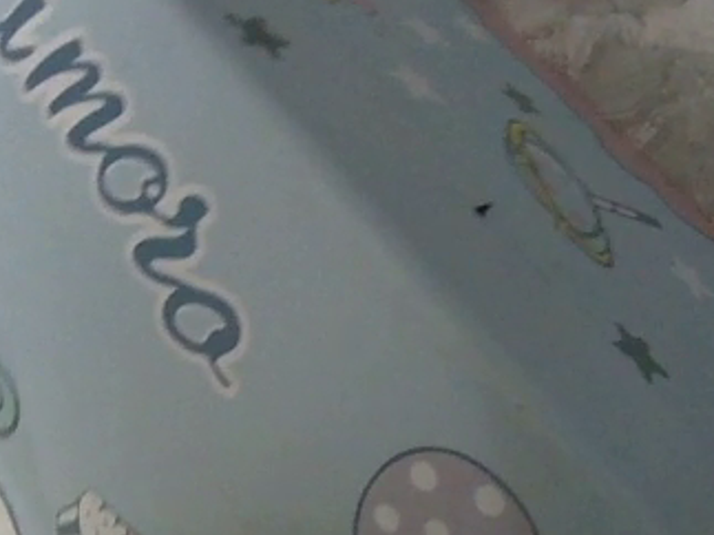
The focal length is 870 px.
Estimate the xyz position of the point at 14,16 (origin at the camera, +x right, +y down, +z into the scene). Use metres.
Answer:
(-0.032, -0.024, 0.083)

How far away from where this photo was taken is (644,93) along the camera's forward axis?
0.409ft

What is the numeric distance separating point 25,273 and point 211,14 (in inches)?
1.31

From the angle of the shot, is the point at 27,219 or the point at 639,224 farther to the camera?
the point at 639,224

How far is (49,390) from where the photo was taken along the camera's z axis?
92 mm

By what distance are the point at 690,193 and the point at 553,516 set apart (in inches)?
2.79

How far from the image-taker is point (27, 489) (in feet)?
0.324

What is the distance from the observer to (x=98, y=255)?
83 millimetres

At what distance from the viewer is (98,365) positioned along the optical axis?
3.43 inches

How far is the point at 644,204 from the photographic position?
11.6cm

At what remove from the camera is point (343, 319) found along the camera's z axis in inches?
2.86

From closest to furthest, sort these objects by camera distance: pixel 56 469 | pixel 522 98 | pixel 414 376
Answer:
pixel 414 376 < pixel 56 469 < pixel 522 98

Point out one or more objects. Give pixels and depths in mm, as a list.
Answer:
- tin [284, 337]: 75 mm

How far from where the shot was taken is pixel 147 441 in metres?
0.086

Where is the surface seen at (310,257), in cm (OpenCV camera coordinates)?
(-0.4, -0.1, 7.3)

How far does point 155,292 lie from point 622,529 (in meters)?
0.046

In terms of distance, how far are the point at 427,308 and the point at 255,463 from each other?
0.93 inches

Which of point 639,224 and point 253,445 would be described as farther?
point 639,224
